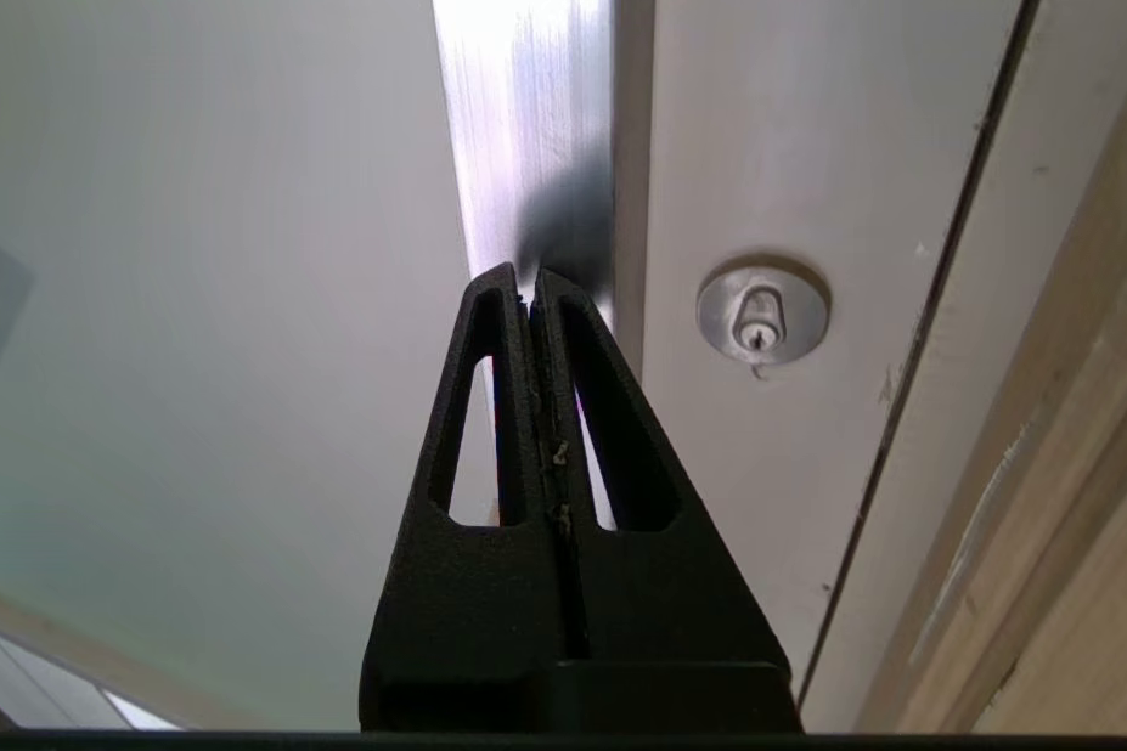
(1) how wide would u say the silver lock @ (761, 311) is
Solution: Somewhere near 4.8 centimeters.
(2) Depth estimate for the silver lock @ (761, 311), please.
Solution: About 30.0 centimeters.
